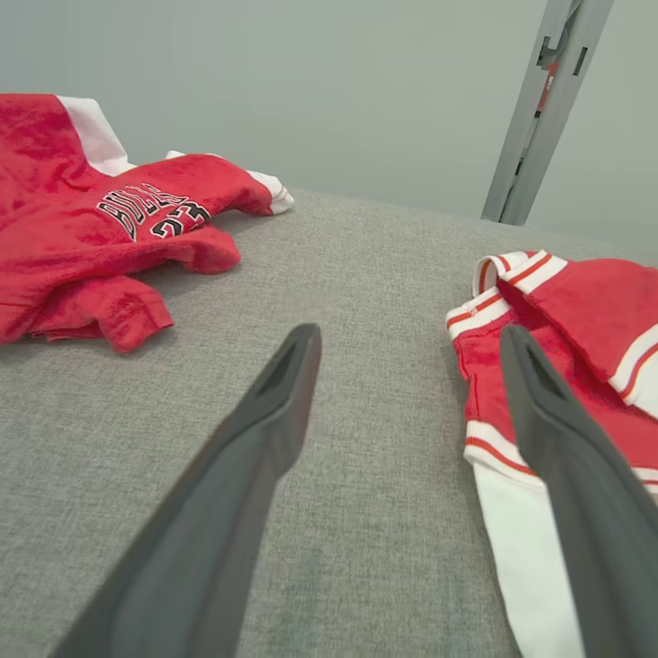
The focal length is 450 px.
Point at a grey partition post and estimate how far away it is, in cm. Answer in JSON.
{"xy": [565, 39], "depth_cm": 57.2}
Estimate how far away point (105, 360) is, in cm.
20.3
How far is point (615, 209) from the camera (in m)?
0.715
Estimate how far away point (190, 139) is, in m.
0.626
